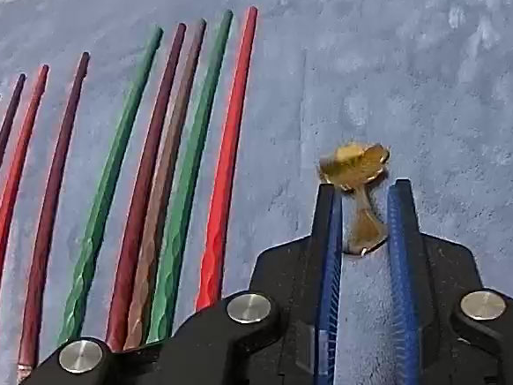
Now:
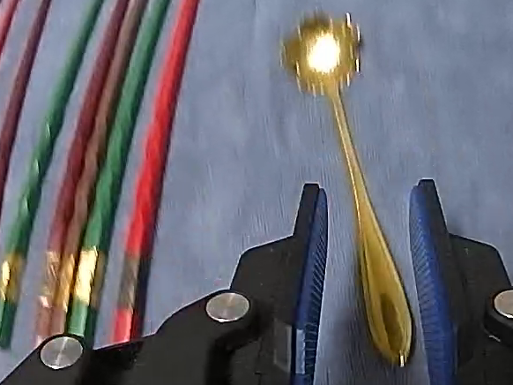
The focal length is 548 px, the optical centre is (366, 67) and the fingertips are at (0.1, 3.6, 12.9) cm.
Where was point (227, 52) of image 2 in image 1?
[275, 178]
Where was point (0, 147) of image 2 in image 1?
[36, 253]
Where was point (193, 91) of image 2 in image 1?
[243, 215]
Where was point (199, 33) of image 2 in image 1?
[244, 155]
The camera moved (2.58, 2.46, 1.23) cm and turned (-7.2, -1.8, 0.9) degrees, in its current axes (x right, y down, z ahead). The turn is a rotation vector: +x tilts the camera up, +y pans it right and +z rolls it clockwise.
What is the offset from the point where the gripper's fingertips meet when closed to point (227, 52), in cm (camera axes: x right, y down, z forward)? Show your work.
Match in image 1: (275, 178)
Lens distortion: small
With the camera's turn undone = (275, 178) rotated by (7.2, 1.8, -0.9) degrees = (295, 109)
Parallax in x = 295 - 227 = 68 px
Pixels from centre = 295 - 366 = -71 px
Depth = (focal length * move right - pixels from centre * move ahead) / parallax = (548 * 2.58 - (-71) * 1.23) / 68 = (1413.84 - (-87.33)) / 68 = 1501.17 / 68 = 22.1 cm
Right of the camera = (x - centre x) * depth / focal length = (227 - 366) * 22.1 / 548 = -5.6 cm
Down from the camera = (y - centre y) * depth / focal length = (52 - 67) * 22.1 / 548 = -0.6 cm
Offset = (right, down, depth) - fingertips = (-5.6, -0.6, 22.1) - (0.1, 3.6, 12.9) = (-5.7, -4.2, 9.2) cm
Between the fingers? no
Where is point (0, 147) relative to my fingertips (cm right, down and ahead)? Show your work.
Match in image 1: (36, 253)
Lens distortion: too large to triangulate
Depth ~ 21.5 cm
Right of the camera ~ -17.3 cm
Down from the camera ~ 3.8 cm
Offset = (right, down, depth) - fingertips = (-17.3, 3.8, 21.5) - (0.1, 3.6, 12.9) = (-17.4, 0.2, 8.6) cm
Between the fingers? no
